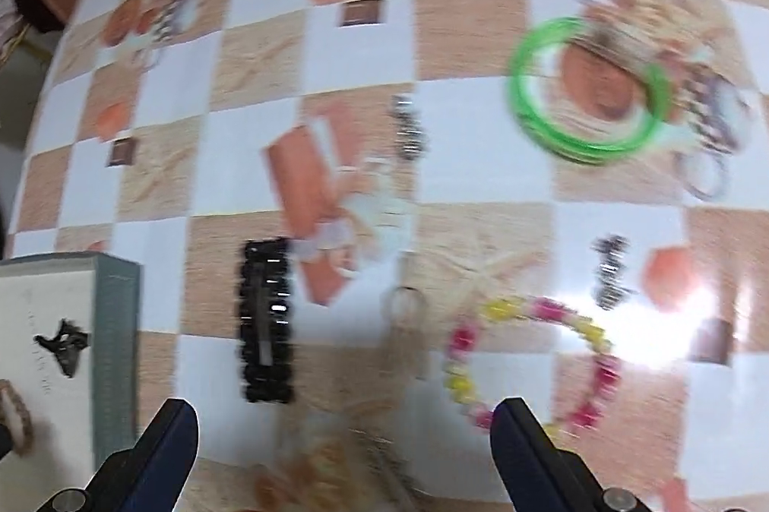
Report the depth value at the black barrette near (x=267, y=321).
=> approx. 224 millimetres
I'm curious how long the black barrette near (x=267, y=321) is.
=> approx. 80 millimetres
